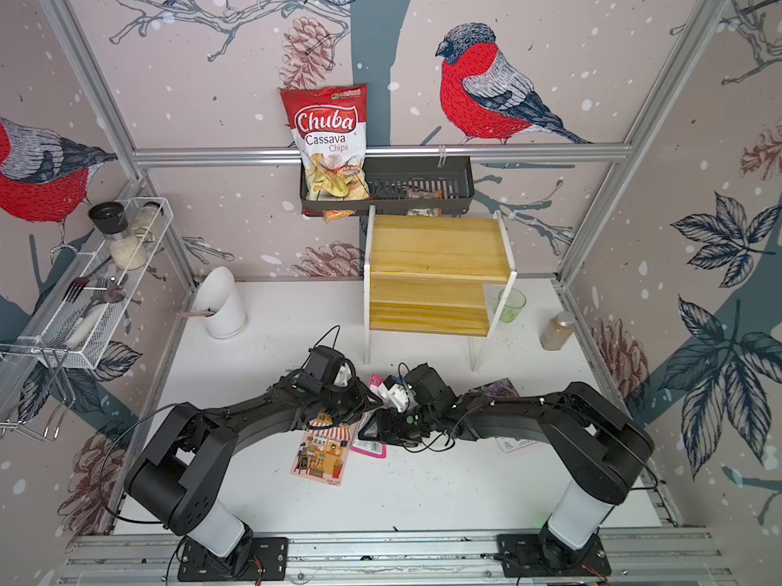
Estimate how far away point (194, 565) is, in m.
0.737
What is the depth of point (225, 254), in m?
1.225
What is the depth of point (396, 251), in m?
0.822
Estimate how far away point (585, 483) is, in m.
0.490
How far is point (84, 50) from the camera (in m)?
0.767
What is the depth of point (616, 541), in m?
0.772
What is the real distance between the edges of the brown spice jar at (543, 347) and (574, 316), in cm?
11.8
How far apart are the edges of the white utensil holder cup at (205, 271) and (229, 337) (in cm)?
19.1
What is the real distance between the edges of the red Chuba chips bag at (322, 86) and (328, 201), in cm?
23.6
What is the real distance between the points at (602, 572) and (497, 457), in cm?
25.9
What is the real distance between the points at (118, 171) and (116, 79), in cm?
19.7
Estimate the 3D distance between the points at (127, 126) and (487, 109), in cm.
83.6
